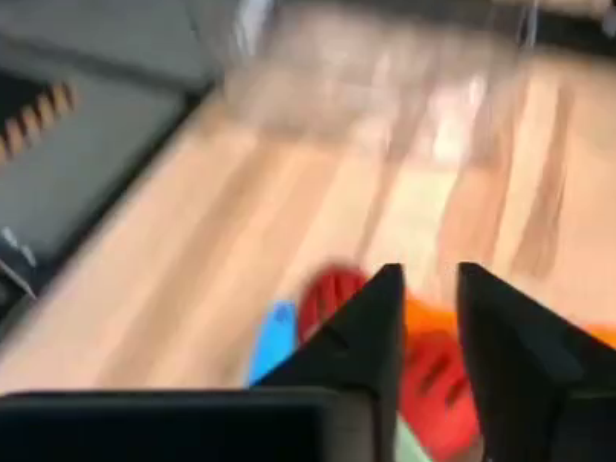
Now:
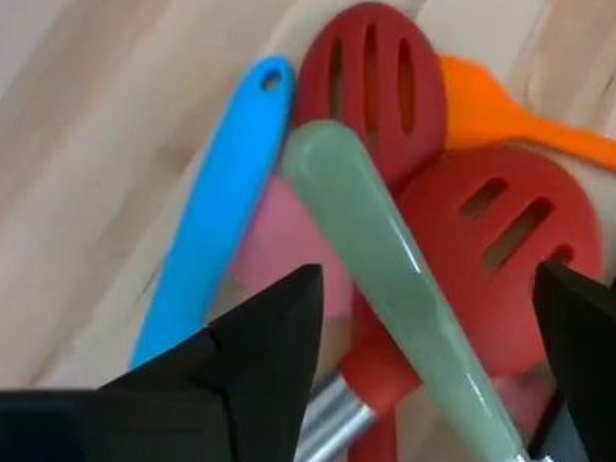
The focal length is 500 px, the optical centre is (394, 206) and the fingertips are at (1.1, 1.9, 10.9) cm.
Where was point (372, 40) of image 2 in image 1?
[338, 284]
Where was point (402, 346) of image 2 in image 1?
[394, 458]
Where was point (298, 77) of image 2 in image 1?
[298, 311]
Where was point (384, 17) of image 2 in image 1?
[343, 270]
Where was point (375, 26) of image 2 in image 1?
[338, 276]
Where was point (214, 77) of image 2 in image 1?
[247, 319]
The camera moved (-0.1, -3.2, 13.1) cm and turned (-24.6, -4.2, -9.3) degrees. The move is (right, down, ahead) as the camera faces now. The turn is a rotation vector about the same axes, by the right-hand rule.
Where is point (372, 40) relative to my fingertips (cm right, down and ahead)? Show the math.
In image 1: (338, 284)
Lens distortion: small
Without the rotation = (338, 284) rotated by (24.6, 4.2, 9.3) degrees = (380, 59)
Disparity in y = 59 - 40 = 19 px
Pixels from centre = 59 - 206 = -147 px
Depth = (focal length * move down - pixels from centre * move ahead) / disparity = (500 * (-3.2) - (-147) * 13.1) / 19 = (-1600 - (-1925.7)) / 19 = 325.7 / 19 = 17.1 cm
Right of the camera = (x - centre x) * depth / focal length = (372 - 394) * 17.1 / 500 = -0.8 cm
Down from the camera = (y - centre y) * depth / focal length = (40 - 206) * 17.1 / 500 = -5.7 cm
Offset = (right, down, depth) - fingertips = (-0.8, -5.7, 17.1) - (1.1, 1.9, 10.9) = (-1.9, -7.6, 6.2) cm
Between the fingers? no
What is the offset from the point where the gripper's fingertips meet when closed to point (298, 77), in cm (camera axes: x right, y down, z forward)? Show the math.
In image 1: (298, 311)
Lens distortion: small
Without the rotation = (298, 311) rotated by (24.6, 4.2, 9.3) degrees = (337, 80)
Disparity in x = 337 - 298 = 39 px
Pixels from centre = 337 - 394 = -57 px
Depth = (focal length * move right - pixels from centre * move ahead) / disparity = (500 * (-0.1) - (-57) * 13.1) / 39 = (-50 - (-746.7)) / 39 = 696.7 / 39 = 17.9 cm
Right of the camera = (x - centre x) * depth / focal length = (298 - 394) * 17.9 / 500 = -3.4 cm
Down from the camera = (y - centre y) * depth / focal length = (77 - 206) * 17.9 / 500 = -4.6 cm
Offset = (right, down, depth) - fingertips = (-3.4, -4.6, 17.9) - (1.1, 1.9, 10.9) = (-4.5, -6.5, 7.0) cm
Between the fingers? no
